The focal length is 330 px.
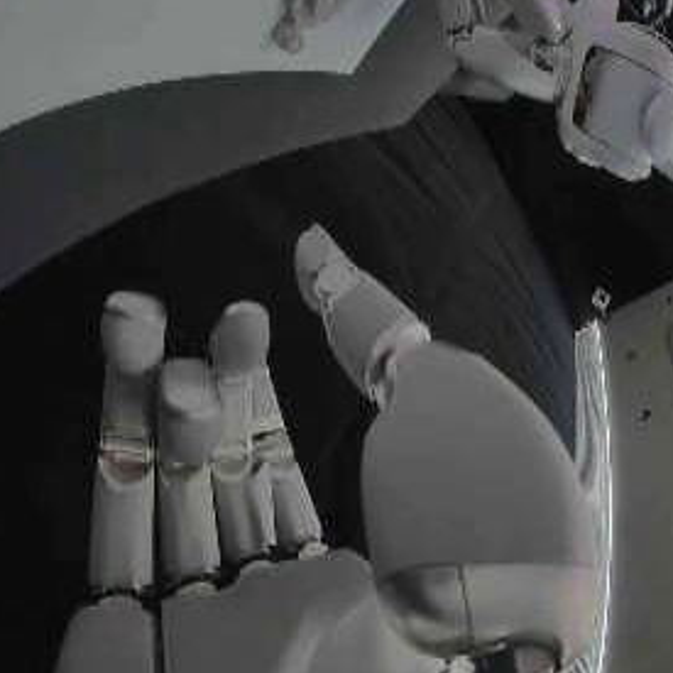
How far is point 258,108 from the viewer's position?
308mm

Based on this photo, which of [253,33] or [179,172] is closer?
[253,33]

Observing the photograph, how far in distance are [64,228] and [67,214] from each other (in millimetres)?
13

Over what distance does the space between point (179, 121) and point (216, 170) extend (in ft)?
0.313

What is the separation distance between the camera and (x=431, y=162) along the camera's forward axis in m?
1.795

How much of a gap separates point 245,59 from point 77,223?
175 mm

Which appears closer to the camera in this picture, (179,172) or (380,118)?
(179,172)

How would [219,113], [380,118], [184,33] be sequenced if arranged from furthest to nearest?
1. [380,118]
2. [219,113]
3. [184,33]

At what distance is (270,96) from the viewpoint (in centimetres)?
30.6

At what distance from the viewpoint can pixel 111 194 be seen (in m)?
0.231

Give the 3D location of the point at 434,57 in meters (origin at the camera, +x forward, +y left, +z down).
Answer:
(0.508, -0.178, -0.407)

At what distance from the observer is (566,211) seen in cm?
281.6

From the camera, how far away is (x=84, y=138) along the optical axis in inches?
6.58

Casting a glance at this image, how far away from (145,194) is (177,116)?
0.076 meters

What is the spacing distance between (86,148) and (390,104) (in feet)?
1.811

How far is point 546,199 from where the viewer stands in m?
2.873

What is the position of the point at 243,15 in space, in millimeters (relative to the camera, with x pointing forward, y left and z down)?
(184, 63, -180)

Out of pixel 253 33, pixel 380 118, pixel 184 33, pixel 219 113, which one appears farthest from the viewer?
pixel 380 118

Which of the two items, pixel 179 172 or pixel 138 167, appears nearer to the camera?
pixel 138 167

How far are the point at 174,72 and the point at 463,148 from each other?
251.7cm

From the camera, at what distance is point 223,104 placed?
262 mm

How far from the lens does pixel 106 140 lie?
186mm

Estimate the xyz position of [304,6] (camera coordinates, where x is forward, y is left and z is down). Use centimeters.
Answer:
(20.1, 2.2, -19.8)
